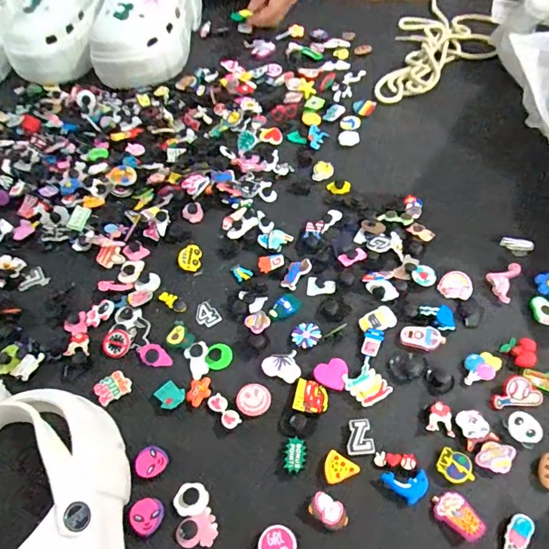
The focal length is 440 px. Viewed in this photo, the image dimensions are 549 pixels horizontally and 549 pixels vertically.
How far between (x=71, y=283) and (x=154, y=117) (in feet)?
0.89

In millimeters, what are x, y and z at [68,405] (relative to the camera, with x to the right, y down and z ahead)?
(-132, 84, 275)

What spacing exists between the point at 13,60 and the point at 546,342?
0.76 meters

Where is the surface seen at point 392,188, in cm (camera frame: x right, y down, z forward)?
(12.6, -8.9, 48.2)

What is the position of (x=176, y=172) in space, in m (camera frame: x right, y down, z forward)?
(-0.111, -0.113, 0.516)

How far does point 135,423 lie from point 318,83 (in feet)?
1.61

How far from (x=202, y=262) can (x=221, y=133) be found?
0.20 metres

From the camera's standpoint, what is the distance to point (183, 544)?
0.28m

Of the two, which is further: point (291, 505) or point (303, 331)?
point (303, 331)

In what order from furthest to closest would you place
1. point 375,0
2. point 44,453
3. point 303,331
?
point 375,0
point 303,331
point 44,453

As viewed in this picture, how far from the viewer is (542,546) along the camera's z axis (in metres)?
0.26

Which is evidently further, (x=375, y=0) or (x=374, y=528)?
(x=375, y=0)

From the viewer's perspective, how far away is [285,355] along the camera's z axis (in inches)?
14.27

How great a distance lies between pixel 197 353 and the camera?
0.37 meters

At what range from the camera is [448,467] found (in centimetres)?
29.3

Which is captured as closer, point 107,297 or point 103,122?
point 107,297

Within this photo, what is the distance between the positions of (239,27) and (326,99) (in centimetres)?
24.3

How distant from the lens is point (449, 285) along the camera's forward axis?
1.294 ft

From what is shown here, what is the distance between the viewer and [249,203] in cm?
48.3

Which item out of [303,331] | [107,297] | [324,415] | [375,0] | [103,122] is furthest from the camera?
[375,0]

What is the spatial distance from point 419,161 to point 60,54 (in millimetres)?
514

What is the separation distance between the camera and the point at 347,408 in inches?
12.96

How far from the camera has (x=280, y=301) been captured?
0.40 metres
